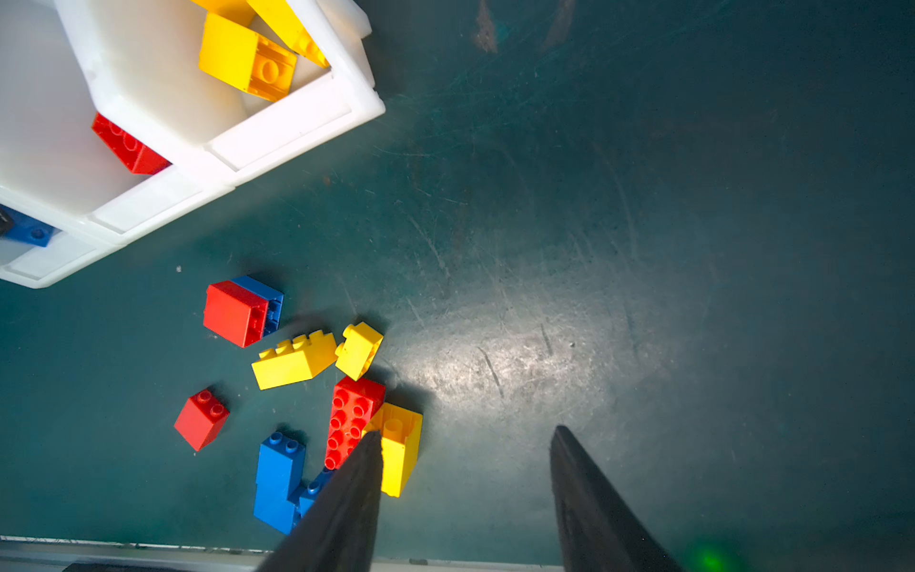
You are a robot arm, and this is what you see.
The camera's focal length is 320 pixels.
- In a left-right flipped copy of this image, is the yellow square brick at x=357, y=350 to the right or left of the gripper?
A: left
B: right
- B
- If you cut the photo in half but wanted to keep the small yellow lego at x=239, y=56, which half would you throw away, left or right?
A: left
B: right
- B
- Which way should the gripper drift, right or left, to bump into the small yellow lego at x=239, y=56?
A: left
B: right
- A
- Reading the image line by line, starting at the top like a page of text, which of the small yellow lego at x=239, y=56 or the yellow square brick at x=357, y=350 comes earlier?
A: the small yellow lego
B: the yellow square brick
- A
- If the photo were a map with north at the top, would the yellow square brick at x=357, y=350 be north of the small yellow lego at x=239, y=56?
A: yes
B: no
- B
